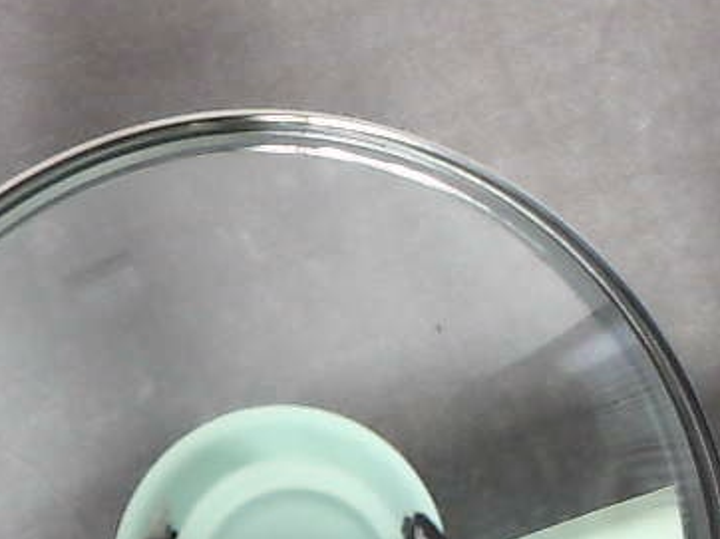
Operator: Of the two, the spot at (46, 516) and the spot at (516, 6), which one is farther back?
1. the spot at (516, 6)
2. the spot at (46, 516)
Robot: 1.
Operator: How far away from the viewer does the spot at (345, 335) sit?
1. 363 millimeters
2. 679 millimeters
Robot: 1.
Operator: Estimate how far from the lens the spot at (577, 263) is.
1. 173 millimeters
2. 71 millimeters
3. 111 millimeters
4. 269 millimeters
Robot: 1.
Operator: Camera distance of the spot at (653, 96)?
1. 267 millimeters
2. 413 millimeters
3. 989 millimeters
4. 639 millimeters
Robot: 2.
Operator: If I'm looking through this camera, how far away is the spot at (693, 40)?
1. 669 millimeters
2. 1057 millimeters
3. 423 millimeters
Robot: 3.
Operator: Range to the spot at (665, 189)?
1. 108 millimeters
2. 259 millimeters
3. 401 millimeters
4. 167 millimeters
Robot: 3.
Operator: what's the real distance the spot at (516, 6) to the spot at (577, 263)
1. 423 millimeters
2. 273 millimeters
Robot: 2.
